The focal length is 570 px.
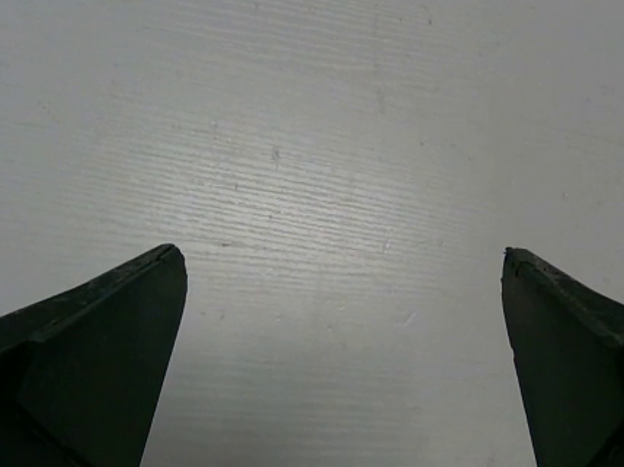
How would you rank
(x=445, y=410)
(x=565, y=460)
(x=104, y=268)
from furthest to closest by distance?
1. (x=445, y=410)
2. (x=104, y=268)
3. (x=565, y=460)

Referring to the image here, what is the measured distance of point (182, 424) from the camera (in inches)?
10.45

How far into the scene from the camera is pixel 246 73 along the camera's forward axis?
291 mm

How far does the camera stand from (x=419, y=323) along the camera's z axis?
0.956 ft

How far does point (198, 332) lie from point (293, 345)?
0.146 feet

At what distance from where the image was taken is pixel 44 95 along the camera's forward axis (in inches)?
10.69

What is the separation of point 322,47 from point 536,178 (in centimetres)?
14.1

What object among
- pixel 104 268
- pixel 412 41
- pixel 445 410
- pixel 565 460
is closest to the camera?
pixel 565 460

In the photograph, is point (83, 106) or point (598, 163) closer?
point (83, 106)

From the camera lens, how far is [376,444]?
28.0 cm

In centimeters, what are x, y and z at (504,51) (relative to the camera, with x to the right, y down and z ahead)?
(11.3, -10.7, 32.2)

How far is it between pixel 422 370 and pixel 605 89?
205 mm

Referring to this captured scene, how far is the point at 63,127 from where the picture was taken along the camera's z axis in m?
0.271

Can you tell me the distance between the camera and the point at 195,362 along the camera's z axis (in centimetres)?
27.0

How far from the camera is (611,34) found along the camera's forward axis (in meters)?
0.338

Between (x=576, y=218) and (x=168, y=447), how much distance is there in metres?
0.244

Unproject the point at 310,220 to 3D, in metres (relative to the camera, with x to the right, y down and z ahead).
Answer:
(0.000, -0.007, 0.287)

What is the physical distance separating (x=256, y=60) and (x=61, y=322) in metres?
0.222

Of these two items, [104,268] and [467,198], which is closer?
[104,268]

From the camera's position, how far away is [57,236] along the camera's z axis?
26.5 centimetres

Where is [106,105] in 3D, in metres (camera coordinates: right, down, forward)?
(-0.097, -0.061, 0.276)

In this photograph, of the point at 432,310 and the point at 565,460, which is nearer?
the point at 565,460

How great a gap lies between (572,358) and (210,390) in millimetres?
200
